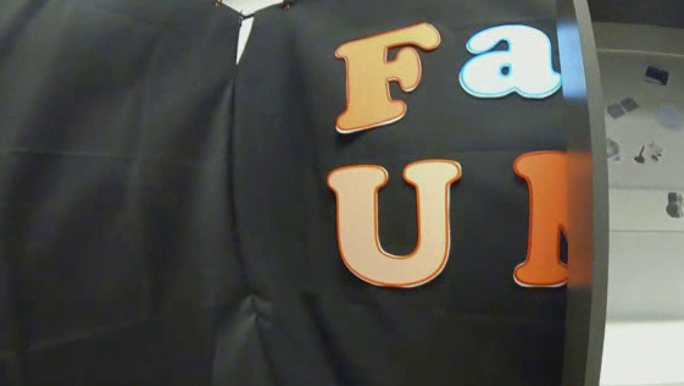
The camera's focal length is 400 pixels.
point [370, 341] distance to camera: 0.905 m.
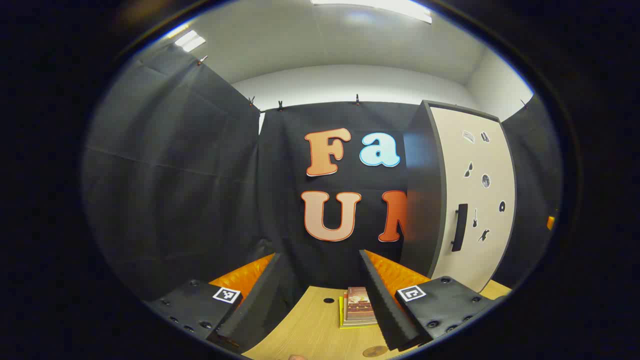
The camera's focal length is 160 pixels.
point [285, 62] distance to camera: 1.404 m.
